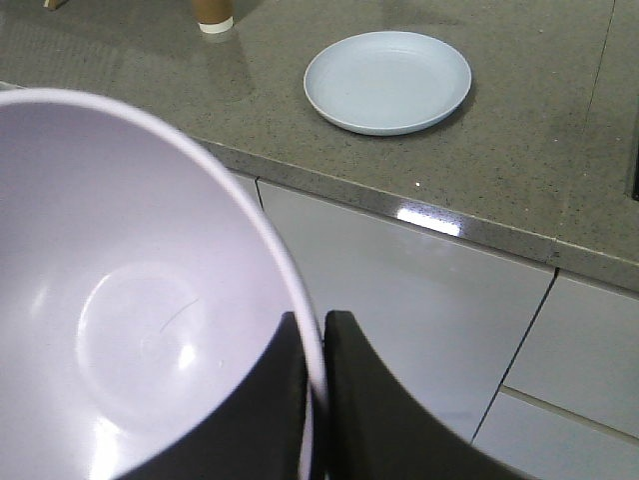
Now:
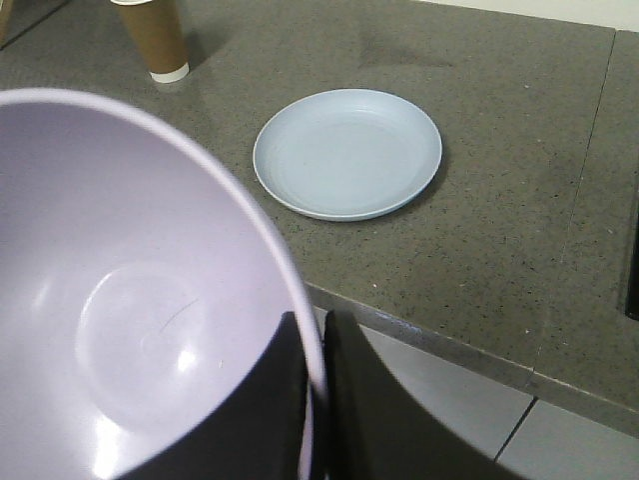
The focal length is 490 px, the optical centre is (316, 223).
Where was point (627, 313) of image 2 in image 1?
[633, 197]
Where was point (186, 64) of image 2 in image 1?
[231, 17]
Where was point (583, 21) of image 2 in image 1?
out of view
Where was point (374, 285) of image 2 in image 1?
[417, 184]
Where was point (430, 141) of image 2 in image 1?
[460, 72]
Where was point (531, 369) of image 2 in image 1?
[554, 239]
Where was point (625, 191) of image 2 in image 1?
[629, 109]
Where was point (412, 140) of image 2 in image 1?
[443, 72]
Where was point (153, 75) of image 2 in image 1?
[201, 26]
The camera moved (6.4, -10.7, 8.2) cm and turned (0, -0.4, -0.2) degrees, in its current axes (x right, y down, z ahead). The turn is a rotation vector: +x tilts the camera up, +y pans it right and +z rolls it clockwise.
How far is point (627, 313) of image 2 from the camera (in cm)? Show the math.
Same point in image 1: (633, 197)
Lens distortion: small
Corrected for the turn = (633, 197) rotated by (0, 0.4, 0.2) degrees = (638, 198)
Shift in y = 198 - 313 = -115 px
Pixels from centre = 198 - 223 = -25 px
Depth = (focal length * move down - pixels from centre * move ahead) / shift = (490 * (-10.7) - (-25) * 8.2) / (-115) = (-5243 - (-205)) / (-115) = -5038 / (-115) = 43.8 cm
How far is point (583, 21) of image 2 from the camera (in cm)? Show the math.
Same point in image 1: out of view, so can't triangulate
Depth by eye: about 75.5 cm
